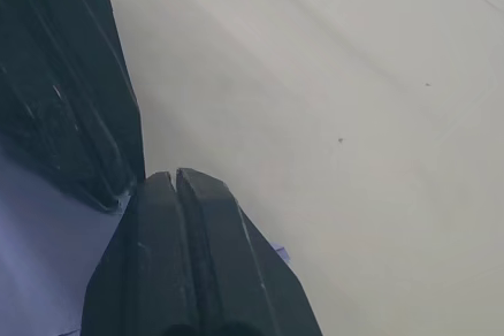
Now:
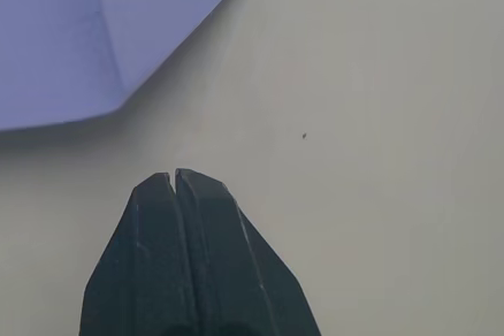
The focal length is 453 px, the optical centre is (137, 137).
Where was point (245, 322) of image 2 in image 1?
on the gripper
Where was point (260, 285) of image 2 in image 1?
on the gripper
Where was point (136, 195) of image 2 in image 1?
moved
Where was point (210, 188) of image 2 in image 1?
on the gripper
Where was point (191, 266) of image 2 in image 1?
on the gripper
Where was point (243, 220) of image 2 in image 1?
on the gripper
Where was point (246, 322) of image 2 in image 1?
on the gripper
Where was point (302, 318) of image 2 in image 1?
on the gripper
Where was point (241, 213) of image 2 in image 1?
on the gripper
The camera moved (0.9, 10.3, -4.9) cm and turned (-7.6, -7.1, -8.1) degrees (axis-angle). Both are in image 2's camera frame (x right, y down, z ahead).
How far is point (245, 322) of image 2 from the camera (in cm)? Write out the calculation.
Same point in image 1: it moves with the camera, so can't triangulate
Depth ≈ 5.6 cm
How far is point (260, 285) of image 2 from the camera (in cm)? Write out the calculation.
Same point in image 1: it moves with the camera, so can't triangulate
Depth ≈ 6.1 cm
